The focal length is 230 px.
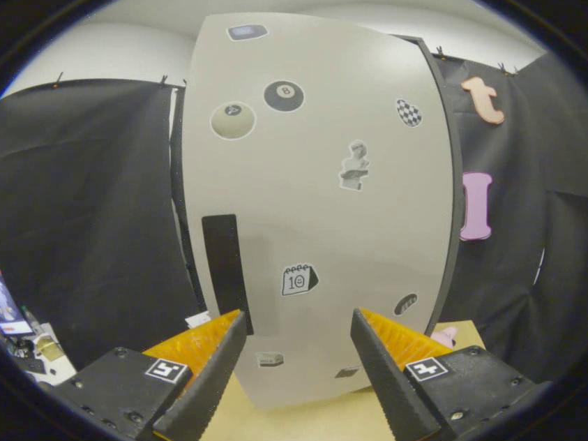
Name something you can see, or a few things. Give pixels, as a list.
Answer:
- desk (299, 432)
- shoe cabinet door (320, 202)

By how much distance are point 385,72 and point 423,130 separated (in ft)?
0.337

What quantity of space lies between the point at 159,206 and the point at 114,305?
0.640m

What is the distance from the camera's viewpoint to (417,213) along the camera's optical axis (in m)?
0.259

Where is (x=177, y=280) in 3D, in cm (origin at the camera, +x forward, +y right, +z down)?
(103.7, -61.8, 36.4)

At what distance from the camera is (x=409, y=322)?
1.004 feet

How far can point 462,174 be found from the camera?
258 millimetres

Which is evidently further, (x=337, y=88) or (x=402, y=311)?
(x=402, y=311)

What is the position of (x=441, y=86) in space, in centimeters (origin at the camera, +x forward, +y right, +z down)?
(22.7, 23.2, -24.5)

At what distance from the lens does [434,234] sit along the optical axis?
0.903 feet

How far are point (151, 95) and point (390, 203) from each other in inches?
53.21

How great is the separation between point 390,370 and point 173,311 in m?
1.257

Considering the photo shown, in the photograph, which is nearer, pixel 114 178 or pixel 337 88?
pixel 337 88

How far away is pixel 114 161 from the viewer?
2.539 feet

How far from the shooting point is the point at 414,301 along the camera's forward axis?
0.969 ft

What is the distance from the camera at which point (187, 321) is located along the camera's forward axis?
659 mm

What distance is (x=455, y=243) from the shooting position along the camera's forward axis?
0.286 meters

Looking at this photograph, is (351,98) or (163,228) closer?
(351,98)
